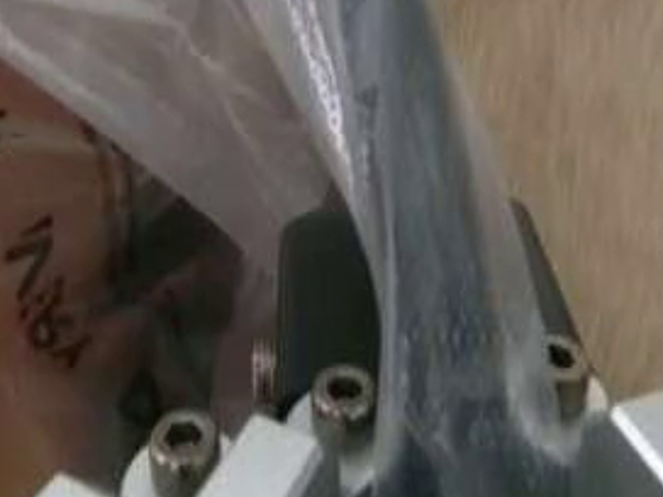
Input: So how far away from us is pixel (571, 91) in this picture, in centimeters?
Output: 45.4 centimeters
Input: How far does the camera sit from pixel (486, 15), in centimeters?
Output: 49.4 centimeters
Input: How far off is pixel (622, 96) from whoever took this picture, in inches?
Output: 17.4 inches
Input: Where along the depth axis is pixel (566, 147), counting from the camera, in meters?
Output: 0.444 meters
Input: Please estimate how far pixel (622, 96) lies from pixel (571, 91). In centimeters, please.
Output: 2.8 centimeters
